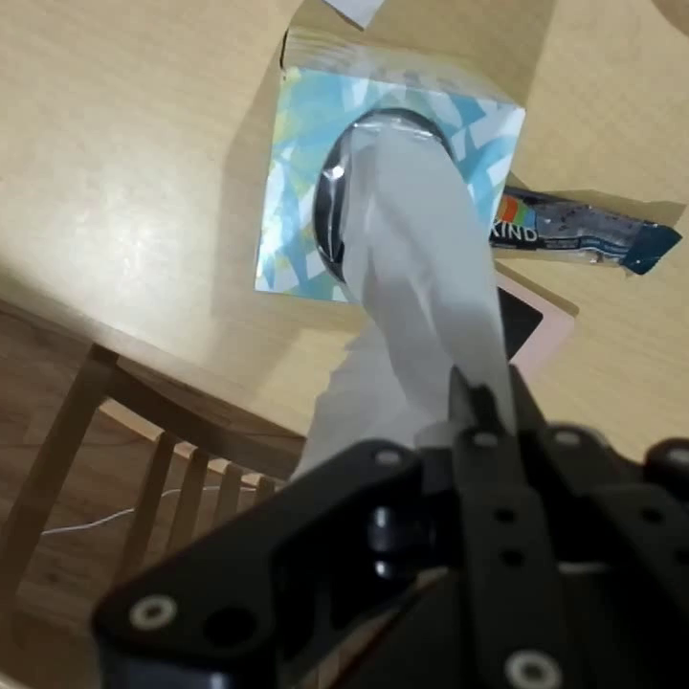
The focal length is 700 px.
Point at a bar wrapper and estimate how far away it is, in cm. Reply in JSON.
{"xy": [548, 226], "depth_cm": 47.0}
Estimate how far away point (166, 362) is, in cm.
52.9
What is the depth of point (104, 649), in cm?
7.9
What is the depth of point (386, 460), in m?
0.118
